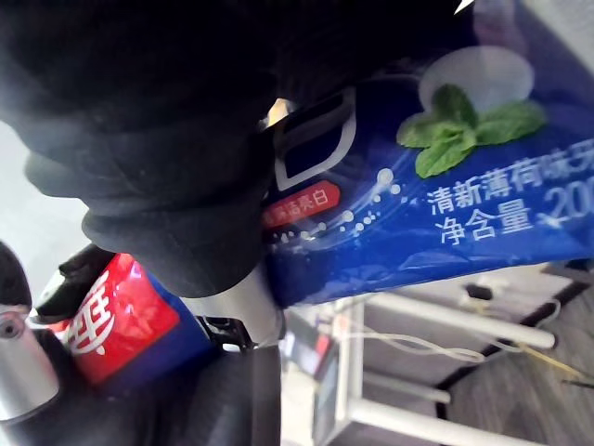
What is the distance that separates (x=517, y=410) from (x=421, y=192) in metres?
1.398

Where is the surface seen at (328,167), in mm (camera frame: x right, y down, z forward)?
(13, -20, 90)

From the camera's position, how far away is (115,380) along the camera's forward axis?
10.8 cm

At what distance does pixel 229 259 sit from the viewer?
3.13 inches

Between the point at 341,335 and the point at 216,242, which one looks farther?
the point at 341,335

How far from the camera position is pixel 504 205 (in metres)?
0.069

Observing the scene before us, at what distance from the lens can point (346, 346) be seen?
859mm

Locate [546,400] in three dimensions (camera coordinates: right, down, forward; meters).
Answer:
(0.840, 0.556, 0.891)

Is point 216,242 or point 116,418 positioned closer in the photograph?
point 216,242

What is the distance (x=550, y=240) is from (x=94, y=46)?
94 millimetres

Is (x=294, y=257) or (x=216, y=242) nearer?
(x=216, y=242)

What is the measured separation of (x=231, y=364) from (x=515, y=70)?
0.116m

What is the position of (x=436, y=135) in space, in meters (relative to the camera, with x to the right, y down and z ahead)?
(0.039, -0.025, 0.074)

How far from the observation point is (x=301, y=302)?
0.103 metres

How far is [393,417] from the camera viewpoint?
753 mm

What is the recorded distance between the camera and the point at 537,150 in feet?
0.204

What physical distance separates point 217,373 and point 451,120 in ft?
0.350

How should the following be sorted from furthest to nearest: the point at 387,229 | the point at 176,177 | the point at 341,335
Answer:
the point at 341,335
the point at 387,229
the point at 176,177

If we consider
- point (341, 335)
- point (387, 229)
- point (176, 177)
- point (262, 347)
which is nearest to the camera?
point (176, 177)

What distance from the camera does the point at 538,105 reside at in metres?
0.061

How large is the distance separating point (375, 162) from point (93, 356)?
137 mm

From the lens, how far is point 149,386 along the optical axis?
103 millimetres

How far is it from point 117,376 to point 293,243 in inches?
3.35
